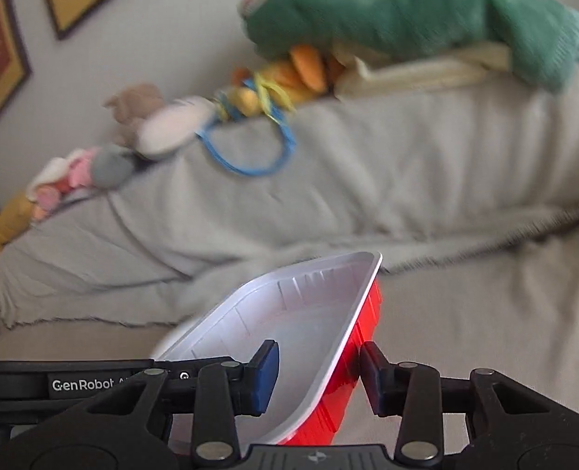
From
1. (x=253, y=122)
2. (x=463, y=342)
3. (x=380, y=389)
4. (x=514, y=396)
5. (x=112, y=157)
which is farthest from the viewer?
(x=112, y=157)

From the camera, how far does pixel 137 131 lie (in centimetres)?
64.6

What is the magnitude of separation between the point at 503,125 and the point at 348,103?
10.03 inches

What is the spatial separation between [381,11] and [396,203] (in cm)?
31.5

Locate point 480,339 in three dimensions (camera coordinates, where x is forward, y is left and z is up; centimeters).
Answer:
(35.1, -22.5, -12.1)

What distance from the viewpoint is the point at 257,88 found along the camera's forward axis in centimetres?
56.0

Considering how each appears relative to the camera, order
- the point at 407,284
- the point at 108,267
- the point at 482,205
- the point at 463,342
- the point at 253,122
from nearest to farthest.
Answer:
the point at 463,342 → the point at 407,284 → the point at 482,205 → the point at 253,122 → the point at 108,267

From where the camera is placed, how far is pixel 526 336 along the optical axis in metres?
0.322

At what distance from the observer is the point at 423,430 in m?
0.058

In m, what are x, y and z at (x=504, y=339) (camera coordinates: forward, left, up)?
(0.334, -0.249, -0.118)

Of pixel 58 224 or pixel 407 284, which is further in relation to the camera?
pixel 58 224

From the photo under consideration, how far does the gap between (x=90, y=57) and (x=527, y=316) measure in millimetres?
1203

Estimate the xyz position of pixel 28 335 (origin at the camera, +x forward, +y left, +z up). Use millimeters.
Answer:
(886, 885, -304)

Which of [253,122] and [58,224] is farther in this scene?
[58,224]

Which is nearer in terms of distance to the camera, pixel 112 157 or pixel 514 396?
pixel 514 396

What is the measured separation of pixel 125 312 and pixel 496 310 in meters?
0.761

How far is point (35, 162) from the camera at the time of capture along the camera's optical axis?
1.050 metres

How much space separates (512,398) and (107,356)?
743 mm

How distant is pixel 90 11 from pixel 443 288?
1.163 meters

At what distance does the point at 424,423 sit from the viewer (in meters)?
0.060

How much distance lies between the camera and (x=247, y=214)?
0.664m

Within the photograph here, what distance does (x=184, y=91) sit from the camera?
0.816 m

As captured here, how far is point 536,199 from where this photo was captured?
0.483m
